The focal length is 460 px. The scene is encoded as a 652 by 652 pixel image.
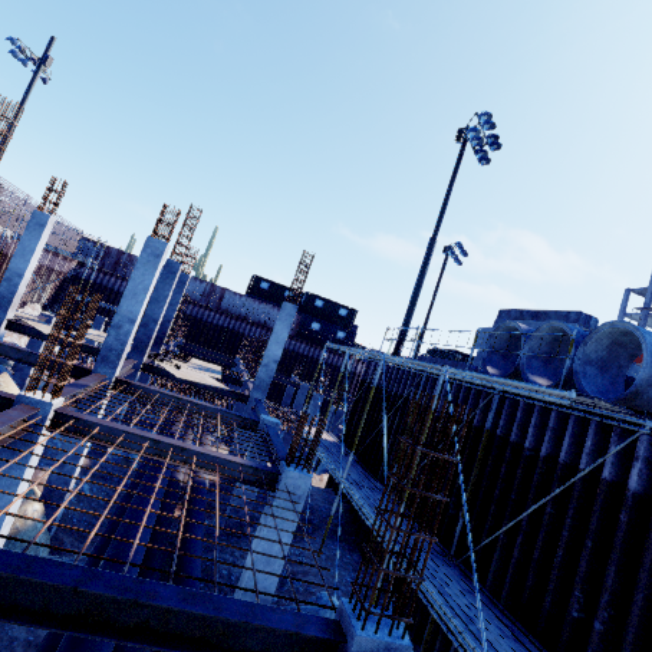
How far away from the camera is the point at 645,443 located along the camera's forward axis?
7.08 metres

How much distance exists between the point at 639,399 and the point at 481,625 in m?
4.77

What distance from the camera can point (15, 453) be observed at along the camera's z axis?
8345 mm

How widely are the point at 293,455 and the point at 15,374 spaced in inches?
708

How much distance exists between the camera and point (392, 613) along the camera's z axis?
498cm

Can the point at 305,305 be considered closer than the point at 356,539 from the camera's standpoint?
No

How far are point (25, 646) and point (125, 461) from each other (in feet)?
39.0

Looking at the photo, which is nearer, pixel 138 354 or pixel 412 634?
pixel 412 634

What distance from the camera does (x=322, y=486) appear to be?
20.7 metres

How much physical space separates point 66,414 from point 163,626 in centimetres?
544

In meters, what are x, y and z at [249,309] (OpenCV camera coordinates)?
(-7.57, -1.75, 45.85)

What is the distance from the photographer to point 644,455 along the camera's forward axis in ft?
23.2

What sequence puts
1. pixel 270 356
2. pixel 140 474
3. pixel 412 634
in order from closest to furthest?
pixel 412 634, pixel 140 474, pixel 270 356

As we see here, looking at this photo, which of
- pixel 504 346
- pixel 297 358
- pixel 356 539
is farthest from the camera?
pixel 297 358

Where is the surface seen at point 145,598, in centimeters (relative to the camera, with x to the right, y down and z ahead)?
(-158, 238, 425)

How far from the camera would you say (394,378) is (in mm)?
17280

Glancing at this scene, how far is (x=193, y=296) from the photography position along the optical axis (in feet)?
147

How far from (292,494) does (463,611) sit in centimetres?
362

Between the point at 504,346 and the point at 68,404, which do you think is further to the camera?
the point at 504,346

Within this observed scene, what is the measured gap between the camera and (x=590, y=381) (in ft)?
31.3

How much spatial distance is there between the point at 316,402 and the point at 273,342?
1159 cm

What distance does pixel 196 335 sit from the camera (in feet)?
139

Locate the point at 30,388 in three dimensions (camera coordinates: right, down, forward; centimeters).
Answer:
(-533, 110, 858)
